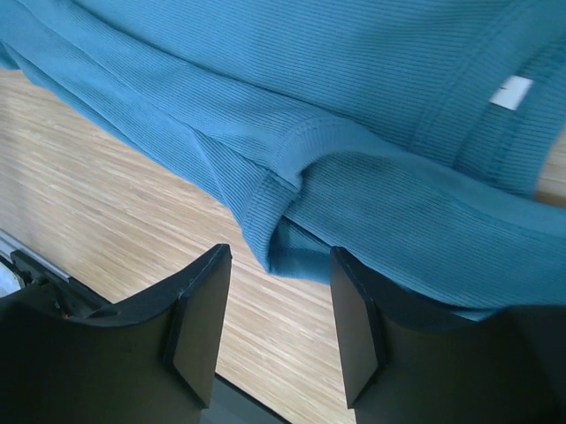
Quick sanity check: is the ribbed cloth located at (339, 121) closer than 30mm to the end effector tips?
Nope
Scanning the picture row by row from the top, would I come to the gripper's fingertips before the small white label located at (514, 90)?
Nope
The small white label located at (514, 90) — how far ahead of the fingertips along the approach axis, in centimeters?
3.5cm
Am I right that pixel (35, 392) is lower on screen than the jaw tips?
Yep
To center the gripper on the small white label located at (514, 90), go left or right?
Right
